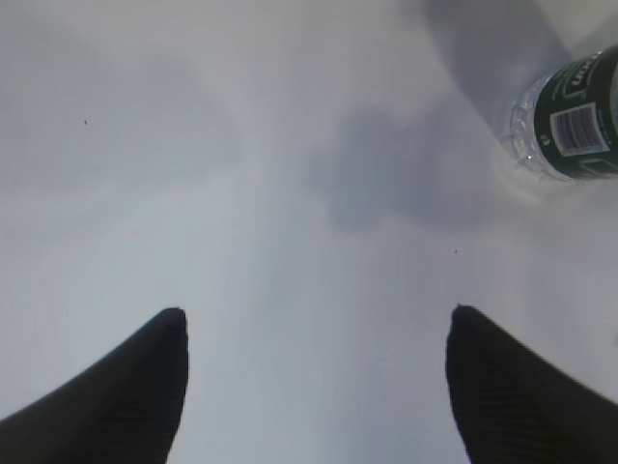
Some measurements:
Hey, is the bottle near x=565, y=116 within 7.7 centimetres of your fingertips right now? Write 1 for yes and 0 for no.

0

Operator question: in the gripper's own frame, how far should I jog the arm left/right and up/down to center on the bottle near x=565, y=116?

11.1 centimetres right, 3.8 centimetres up

